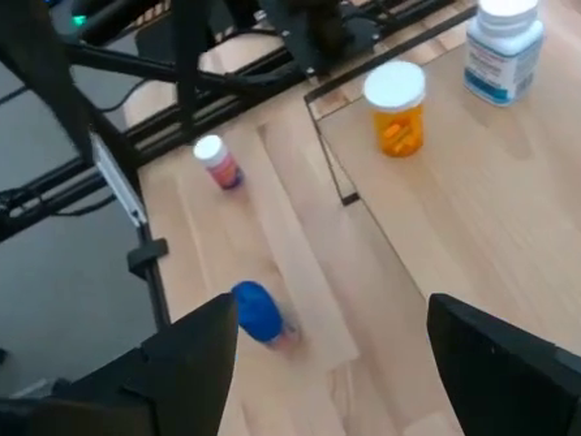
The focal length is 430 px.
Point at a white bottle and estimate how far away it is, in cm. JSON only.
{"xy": [504, 37], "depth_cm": 30.1}
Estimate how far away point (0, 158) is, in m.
2.253
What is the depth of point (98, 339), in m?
1.536
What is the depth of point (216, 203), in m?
0.589
